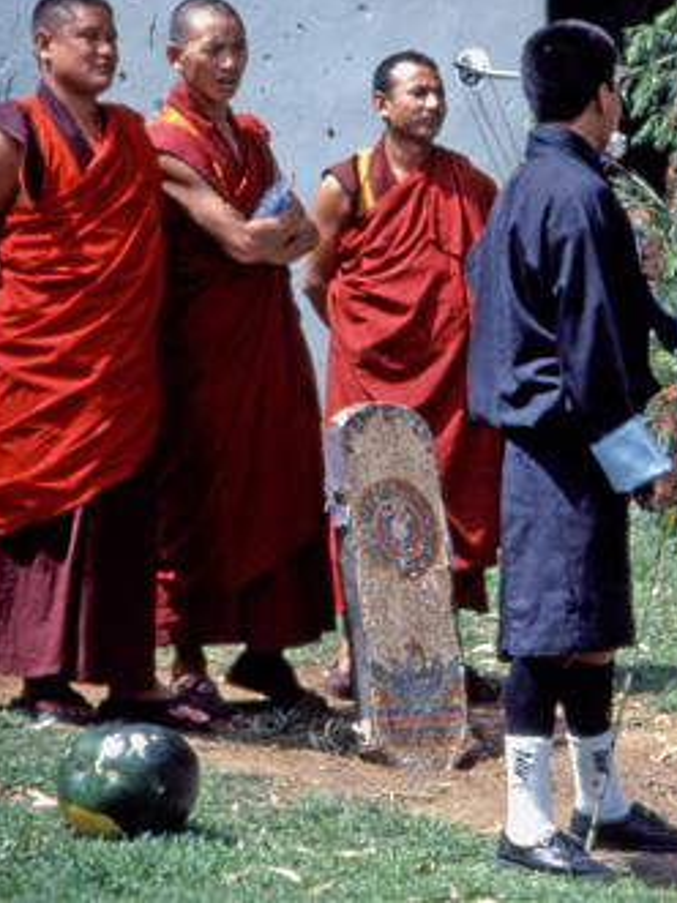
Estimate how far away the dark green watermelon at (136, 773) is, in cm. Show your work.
Endpoints: (56, 780), (199, 780)
Physical size ≈ 31.3 cm
Size in pixels = 199 - 56 = 143 px
Focal length ≈ 3590 px
Distance = focal length × physical size / size in pixels = 3590 × 31.3 / 143 = 785.8 cm
